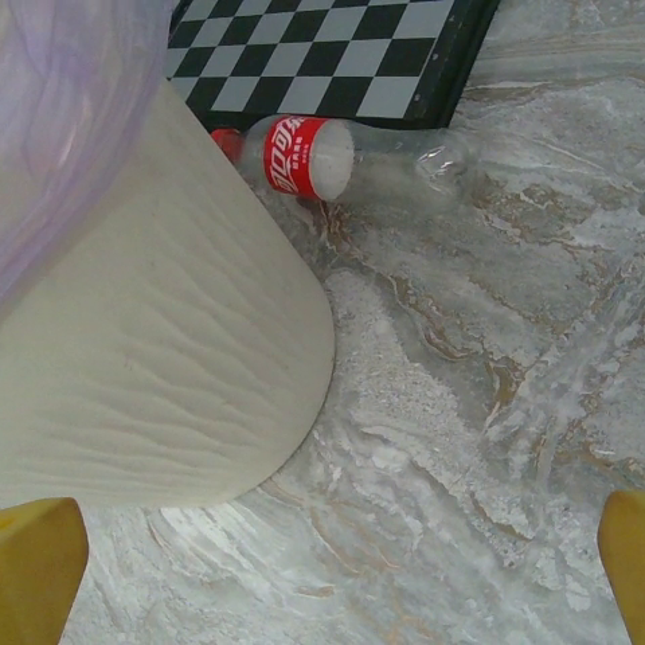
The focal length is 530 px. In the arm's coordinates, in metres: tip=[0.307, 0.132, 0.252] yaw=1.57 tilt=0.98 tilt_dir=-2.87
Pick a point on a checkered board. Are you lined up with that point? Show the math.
Checkered board: pixel (387, 63)
Going straight down, the gripper lands at: (507, 569)
Gap right in the picture ≈ -0.026 m
Gap up in the picture ≈ 0.366 m
Picture right, in the arm's axes = (cos(yaw), sin(yaw)) = (cos(1.57), sin(1.57)) = (0.001, 1.000)
Picture up, in the arm's axes = (-sin(yaw), cos(yaw)) = (-1.000, 0.001)
Move = gap right * picture right + gap up * picture up = -0.026 * (0.001, 1.000) + 0.366 * (-1.000, 0.001) = (-0.366, -0.026) m
New position = tip + move = (0.307, 0.132) + (-0.366, -0.026) = (-0.059, 0.106) m
Length of the move = sqrt((-0.366)^2 + (-0.026)^2) = 0.367 m
Lined up (within 0.02 m)? 0.367 >= 0.02, so no
